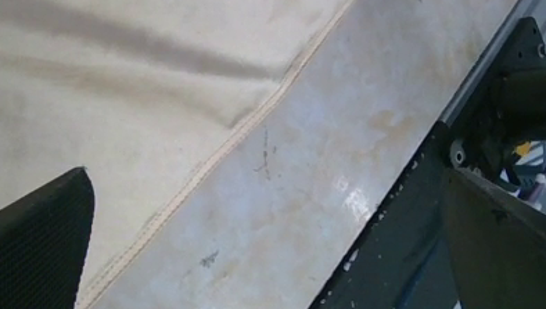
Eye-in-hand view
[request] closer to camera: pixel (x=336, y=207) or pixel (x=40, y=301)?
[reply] pixel (x=40, y=301)
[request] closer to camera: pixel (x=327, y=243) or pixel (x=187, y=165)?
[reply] pixel (x=187, y=165)
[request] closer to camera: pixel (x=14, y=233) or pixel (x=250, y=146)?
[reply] pixel (x=14, y=233)
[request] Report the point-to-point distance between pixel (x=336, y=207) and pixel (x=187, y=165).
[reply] 0.119 m
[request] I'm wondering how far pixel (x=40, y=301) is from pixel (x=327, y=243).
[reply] 0.283 m
